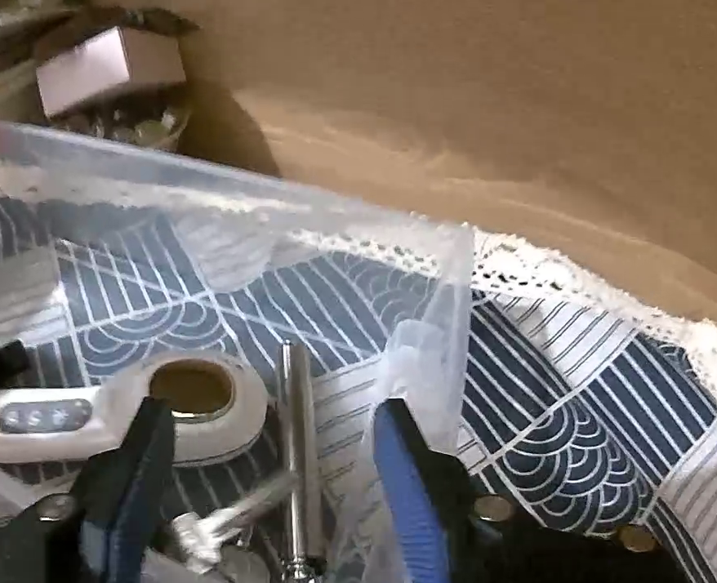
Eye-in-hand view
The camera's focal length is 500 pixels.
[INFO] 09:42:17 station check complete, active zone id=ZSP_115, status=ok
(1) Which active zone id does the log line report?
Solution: ZSP_115
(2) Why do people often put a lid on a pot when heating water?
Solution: The lid keeps heat in, so the water boils sooner.
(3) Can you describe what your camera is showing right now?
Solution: My gripper is over a clear plastic bin holding a white handheld device and some shiny metal items, on a blue-and-white patterned cloth with a lace edge.
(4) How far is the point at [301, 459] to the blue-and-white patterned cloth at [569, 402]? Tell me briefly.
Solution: Just about 14.5 cm.
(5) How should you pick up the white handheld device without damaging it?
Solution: Grip it gently by its handle and avoid pressing on the buttons or the round shiny part.
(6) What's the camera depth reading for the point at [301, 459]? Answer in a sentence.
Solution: The point at [301, 459] sits about 18.9 cm away.
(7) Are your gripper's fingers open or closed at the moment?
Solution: They are open.
